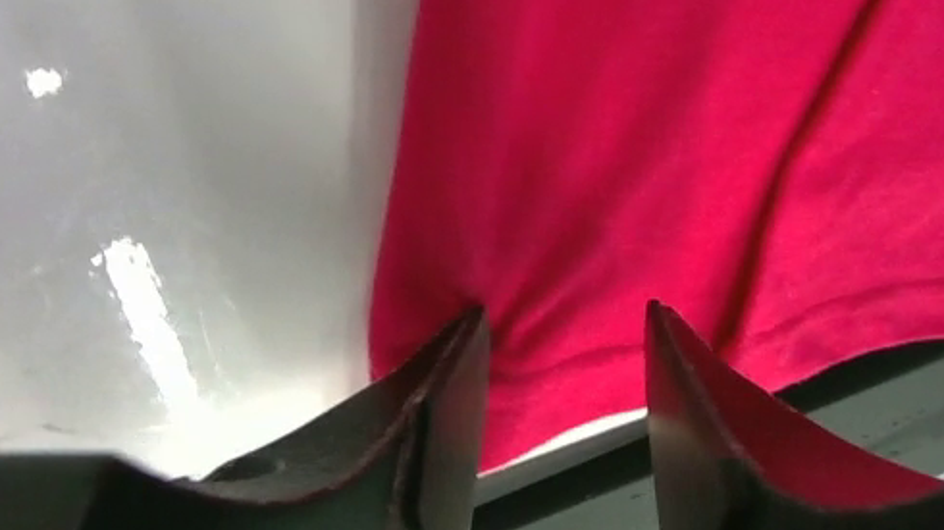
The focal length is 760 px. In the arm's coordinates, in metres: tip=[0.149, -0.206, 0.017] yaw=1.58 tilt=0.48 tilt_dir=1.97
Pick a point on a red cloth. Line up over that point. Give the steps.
Red cloth: pixel (783, 43)
Going straight down, the gripper lands at: (549, 307)
Error right in the picture: about 0.048 m
Error up in the picture: about 0.048 m
Picture right, in the arm's axes = (cos(yaw), sin(yaw)) = (cos(1.58), sin(1.58)) = (-0.009, 1.000)
Picture up, in the arm's axes = (-sin(yaw), cos(yaw)) = (-1.000, -0.009)
Move = error right * picture right + error up * picture up = 0.048 * (-0.009, 1.000) + 0.048 * (-1.000, -0.009) = (-0.048, 0.048) m
Goal = tip + move = (0.149, -0.206) + (-0.048, 0.048) = (0.101, -0.158) m
Length of the move = sqrt((-0.048)^2 + 0.048^2) = 0.068 m
Lined up before moving (within 0.02 m)? 0.068 >= 0.02, so no
